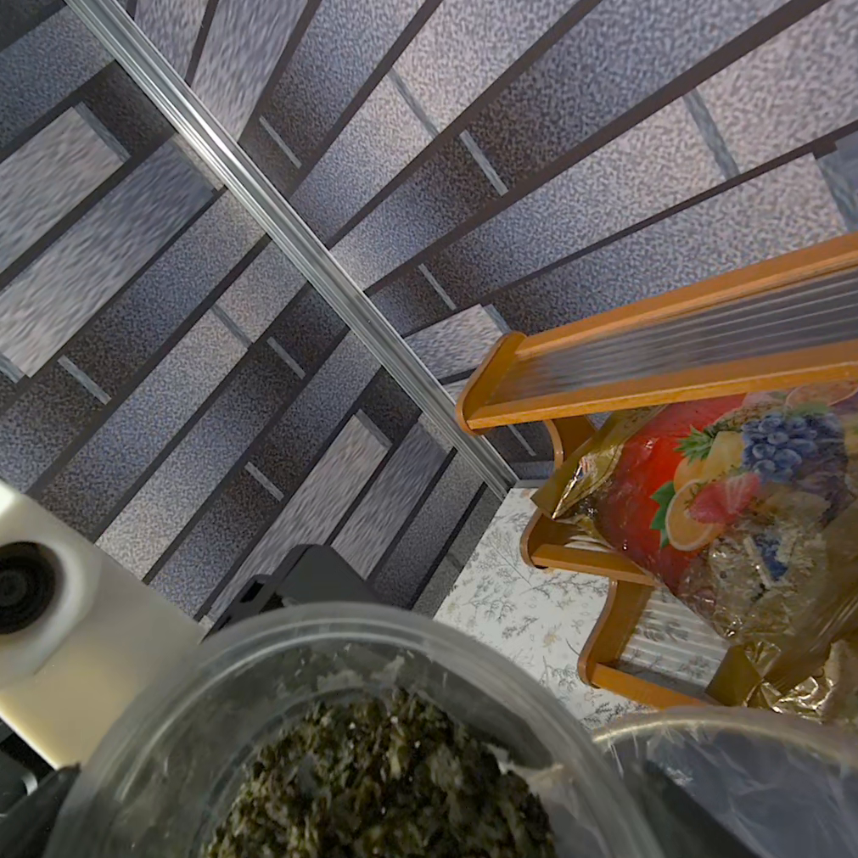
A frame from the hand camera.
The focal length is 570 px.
Say the move that gets the fingers lined up with the wooden rack at (x=804, y=327). I need it in cm. Positive means right and down.
(+24.4, -1.6)
distance left right from fingers to the fruit-print bag at (x=743, y=487) in cm? Use signs: + is right.
+25.0
How far ahead, along the approach direction, is the fruit-print bag at (x=743, y=487) from the gripper fingers in cm?
26.1
